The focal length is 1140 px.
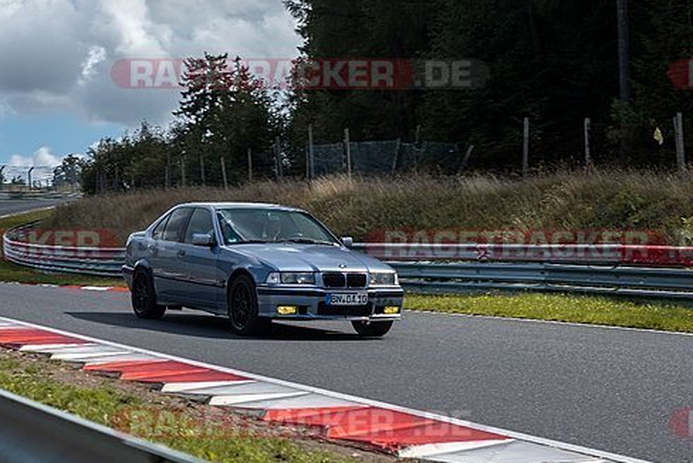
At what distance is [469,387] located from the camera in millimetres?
8900

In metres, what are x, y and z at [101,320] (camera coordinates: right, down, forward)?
(-3.13, 1.13, 14.40)

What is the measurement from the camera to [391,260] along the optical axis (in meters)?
20.6

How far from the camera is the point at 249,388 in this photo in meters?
8.78

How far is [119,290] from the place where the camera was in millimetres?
21576

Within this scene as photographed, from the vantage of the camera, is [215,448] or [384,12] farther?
[384,12]

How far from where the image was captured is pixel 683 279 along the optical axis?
15889 millimetres

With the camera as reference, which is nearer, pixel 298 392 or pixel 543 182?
pixel 298 392

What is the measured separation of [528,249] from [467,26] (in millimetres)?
21660

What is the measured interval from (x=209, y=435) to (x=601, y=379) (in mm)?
3804

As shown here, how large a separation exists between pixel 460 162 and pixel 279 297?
2250 cm

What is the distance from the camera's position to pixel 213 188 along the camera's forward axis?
123 feet

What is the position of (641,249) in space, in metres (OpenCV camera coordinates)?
(4.23, 0.26, 16.59)

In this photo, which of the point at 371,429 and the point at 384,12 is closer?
the point at 371,429

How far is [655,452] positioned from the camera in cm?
664

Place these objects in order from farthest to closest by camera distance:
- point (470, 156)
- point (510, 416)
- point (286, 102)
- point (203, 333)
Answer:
point (286, 102), point (470, 156), point (203, 333), point (510, 416)

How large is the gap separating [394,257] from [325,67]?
2997cm

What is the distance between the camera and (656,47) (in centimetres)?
3371

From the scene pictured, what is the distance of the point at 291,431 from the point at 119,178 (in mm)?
45284

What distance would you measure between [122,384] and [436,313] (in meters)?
7.86

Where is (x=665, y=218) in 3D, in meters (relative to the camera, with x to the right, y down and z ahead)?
(5.75, -0.24, 20.93)

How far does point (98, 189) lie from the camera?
52.8m

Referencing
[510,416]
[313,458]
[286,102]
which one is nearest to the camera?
[313,458]
